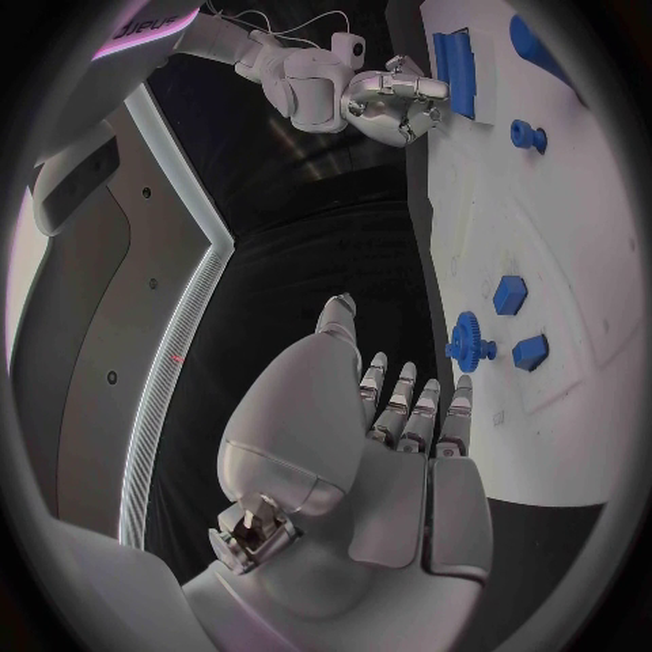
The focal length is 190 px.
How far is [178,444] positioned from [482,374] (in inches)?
48.80

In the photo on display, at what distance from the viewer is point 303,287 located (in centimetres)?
92.4

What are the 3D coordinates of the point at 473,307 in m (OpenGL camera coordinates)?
(0.172, 0.020, -0.176)

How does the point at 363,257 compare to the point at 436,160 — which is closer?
the point at 436,160

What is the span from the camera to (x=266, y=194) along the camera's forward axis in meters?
1.277

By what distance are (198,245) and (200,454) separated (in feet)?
4.096

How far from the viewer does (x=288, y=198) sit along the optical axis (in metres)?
1.284

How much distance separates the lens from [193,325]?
115.0 centimetres

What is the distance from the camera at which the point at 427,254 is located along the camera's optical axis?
0.417 m

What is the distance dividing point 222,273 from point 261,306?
0.716 meters

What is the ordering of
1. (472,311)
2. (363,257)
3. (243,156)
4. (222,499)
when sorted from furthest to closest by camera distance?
(243,156)
(363,257)
(222,499)
(472,311)

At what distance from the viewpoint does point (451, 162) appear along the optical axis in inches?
6.33

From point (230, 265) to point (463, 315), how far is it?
1.627 metres

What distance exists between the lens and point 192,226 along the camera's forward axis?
1.152 meters

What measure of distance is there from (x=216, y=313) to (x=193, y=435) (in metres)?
0.664

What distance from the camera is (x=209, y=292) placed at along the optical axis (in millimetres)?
1272

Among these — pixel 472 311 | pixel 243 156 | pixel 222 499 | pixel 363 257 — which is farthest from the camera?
pixel 243 156

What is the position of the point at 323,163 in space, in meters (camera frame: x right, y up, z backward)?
(-0.024, 0.904, -1.067)

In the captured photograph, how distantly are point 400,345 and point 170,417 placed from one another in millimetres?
1322

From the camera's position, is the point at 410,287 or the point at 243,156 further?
the point at 243,156

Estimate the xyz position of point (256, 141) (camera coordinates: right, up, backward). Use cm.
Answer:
(-50.4, 105.8, -98.6)

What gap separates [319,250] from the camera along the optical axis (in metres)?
1.030

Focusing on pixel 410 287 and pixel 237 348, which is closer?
pixel 410 287
